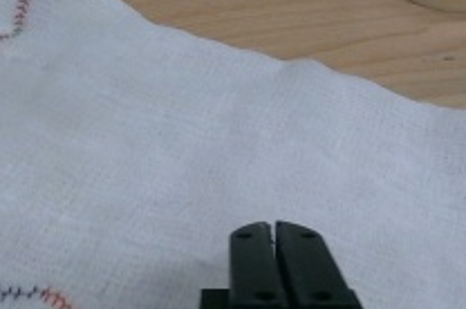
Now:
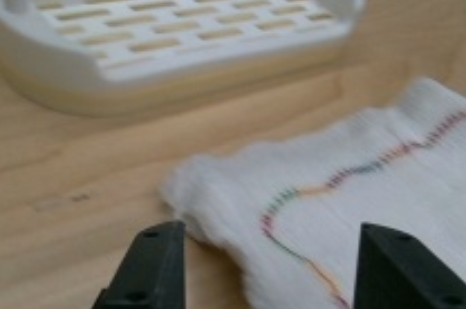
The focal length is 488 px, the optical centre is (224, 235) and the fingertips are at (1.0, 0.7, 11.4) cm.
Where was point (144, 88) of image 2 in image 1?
out of view
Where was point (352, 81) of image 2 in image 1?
out of view
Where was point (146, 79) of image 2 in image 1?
out of view
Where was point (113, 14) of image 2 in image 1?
out of view
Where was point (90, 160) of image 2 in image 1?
[448, 37]
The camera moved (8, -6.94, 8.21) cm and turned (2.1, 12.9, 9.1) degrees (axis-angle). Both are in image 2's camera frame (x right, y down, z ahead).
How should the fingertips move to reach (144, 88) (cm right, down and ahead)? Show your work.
Same point in image 1: out of view, so can't triangulate
Depth by eye ~ 17.3 cm
Right of the camera = (x - centre x) * depth / focal length = (144 - 224) * 17.3 / 488 = -2.8 cm
Down from the camera = (y - centre y) * depth / focal length = (88 - 235) * 17.3 / 488 = -5.2 cm
Offset = (right, down, depth) - fingertips = (-2.8, -5.2, 17.3) - (1.0, 0.7, 11.4) = (-3.8, -5.9, 5.9) cm
Would the fingertips close on that exact spot? no
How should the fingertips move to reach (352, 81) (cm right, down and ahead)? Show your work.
Same point in image 1: out of view, so can't triangulate
Depth by eye ~ 22.7 cm
Right of the camera = (x - centre x) * depth / focal length = (352 - 224) * 22.7 / 488 = 6.0 cm
Down from the camera = (y - centre y) * depth / focal length = (81 - 235) * 22.7 / 488 = -7.2 cm
Offset = (right, down, depth) - fingertips = (6.0, -7.2, 22.7) - (1.0, 0.7, 11.4) = (5.0, -7.9, 11.3) cm
Would the fingertips close on that exact spot? no
